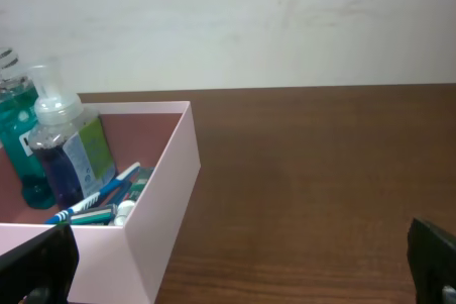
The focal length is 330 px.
the mouthwash at (8, 115) approach depth from the gripper tips (metres):
0.22
the mouthwash at (8, 115) offset left or right of the gripper (metres; use signs: + is right):
-0.22
